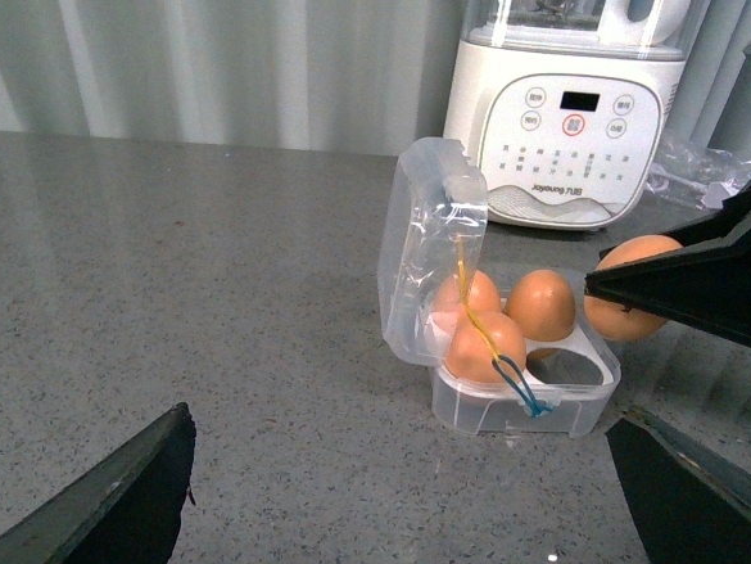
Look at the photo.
Should a rope on the egg near (618,321) be pulled rightwards to centre it in the frame?
Answer:
no
Scanning the gripper left-to-right across the camera view, does it line up with the egg near (618,321) after or before crossing where it is now?
Answer:
after
